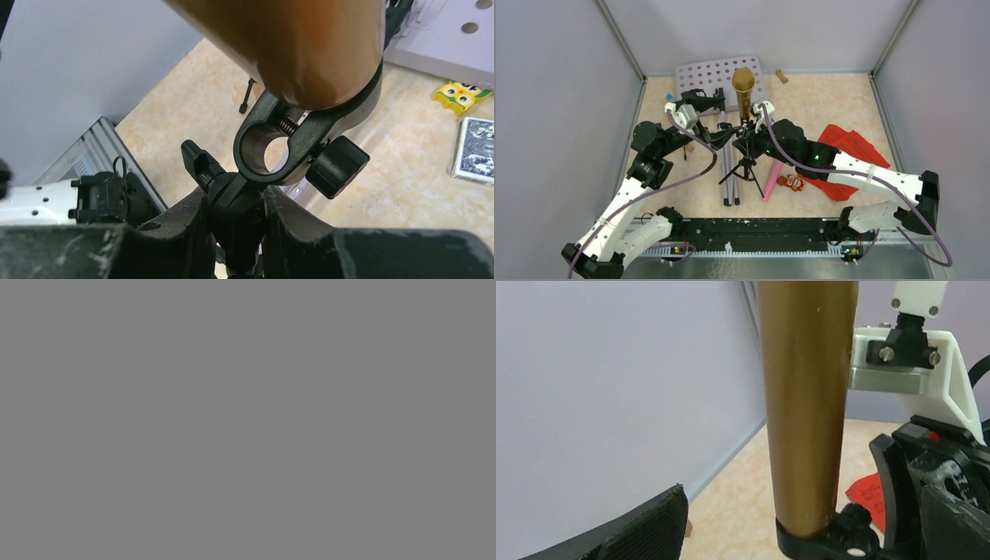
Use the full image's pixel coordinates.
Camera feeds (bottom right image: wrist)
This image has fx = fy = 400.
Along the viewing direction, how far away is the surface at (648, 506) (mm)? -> 126 mm
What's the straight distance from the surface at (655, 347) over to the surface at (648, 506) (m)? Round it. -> 0.69 m
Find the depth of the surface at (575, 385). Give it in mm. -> 676 mm
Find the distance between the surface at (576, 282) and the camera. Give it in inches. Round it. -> 26 in
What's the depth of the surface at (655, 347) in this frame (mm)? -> 788 mm
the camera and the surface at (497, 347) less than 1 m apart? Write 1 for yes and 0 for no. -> 1
